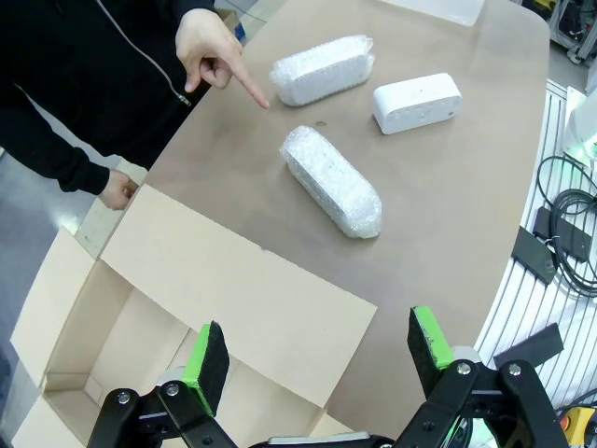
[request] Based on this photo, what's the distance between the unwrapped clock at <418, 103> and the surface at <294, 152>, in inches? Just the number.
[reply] 7.7
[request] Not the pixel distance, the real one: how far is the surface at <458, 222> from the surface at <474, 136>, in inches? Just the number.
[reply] 6.2
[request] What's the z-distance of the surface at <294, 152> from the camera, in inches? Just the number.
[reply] 17.4
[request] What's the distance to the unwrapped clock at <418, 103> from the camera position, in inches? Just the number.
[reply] 17.5
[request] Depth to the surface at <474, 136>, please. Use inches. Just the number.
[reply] 19.3
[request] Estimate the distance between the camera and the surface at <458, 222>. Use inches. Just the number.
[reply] 17.9
